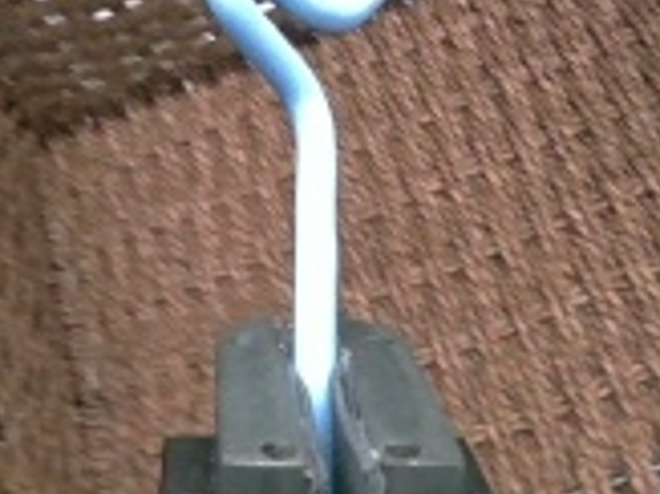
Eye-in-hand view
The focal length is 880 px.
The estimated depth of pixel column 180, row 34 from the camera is 12.3 inches.
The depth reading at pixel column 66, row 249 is 11.7 inches.
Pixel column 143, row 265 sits 11.5 inches from the camera.
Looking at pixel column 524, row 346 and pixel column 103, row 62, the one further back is pixel column 103, row 62.
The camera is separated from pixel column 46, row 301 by 10.7 inches.
